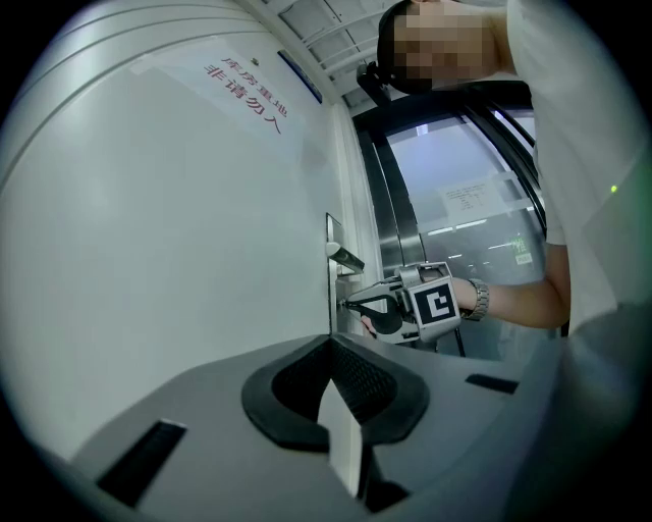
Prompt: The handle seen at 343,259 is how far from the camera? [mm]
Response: In this image, the depth of the handle seen at 343,259 is roughly 218 millimetres.

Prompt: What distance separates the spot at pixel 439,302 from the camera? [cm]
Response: The spot at pixel 439,302 has a depth from the camera of 15.5 centimetres.

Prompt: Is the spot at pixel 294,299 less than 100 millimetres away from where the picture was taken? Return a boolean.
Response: False

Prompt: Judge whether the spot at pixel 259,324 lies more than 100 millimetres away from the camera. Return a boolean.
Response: True

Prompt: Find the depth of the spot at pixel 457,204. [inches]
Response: From where the picture was taken, the spot at pixel 457,204 is about 23.7 inches away.

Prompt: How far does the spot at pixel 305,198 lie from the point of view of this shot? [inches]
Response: Along the camera's viewing axis, the spot at pixel 305,198 is 10.9 inches out.

